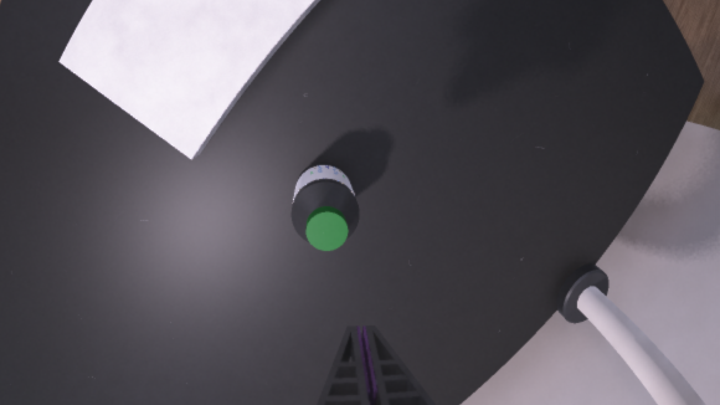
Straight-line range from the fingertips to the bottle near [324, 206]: 128 mm.
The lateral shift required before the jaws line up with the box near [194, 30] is 130 mm to the left.
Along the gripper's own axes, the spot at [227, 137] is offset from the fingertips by 108 mm to the left, 66 mm up and 226 mm forward.
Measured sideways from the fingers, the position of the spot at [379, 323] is 55 mm to the right.
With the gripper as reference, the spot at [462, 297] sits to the right.
